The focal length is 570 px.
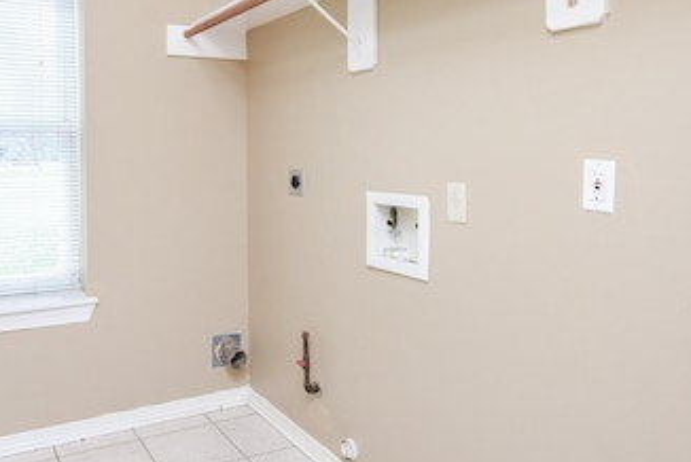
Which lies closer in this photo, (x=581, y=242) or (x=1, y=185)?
(x=581, y=242)

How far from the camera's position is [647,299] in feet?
4.37

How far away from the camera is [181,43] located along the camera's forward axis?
2422 millimetres

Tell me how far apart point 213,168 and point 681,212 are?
1.88m

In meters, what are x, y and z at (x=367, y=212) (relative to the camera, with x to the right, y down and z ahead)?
(0.06, -0.07, 2.02)

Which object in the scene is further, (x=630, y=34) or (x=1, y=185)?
(x=1, y=185)

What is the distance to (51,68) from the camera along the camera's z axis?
7.26 feet

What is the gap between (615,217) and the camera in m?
1.36

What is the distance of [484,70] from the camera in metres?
1.58

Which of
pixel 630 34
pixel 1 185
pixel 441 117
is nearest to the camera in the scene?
pixel 630 34

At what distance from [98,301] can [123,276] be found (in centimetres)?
15

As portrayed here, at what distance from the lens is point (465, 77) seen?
1635mm

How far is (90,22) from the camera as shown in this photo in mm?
2201

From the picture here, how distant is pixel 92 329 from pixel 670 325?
6.73 feet

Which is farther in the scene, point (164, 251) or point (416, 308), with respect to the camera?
point (164, 251)

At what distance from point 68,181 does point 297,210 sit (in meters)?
1.01

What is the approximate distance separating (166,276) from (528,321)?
160 centimetres

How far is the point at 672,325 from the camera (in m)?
1.30

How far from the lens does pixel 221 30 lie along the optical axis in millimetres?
2449

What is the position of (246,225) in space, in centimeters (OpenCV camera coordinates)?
(-50, -3, 277)

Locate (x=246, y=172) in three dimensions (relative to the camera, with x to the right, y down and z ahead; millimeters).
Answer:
(-489, -287, 2720)

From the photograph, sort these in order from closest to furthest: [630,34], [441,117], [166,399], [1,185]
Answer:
[630,34], [441,117], [1,185], [166,399]

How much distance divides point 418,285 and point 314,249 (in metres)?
0.58
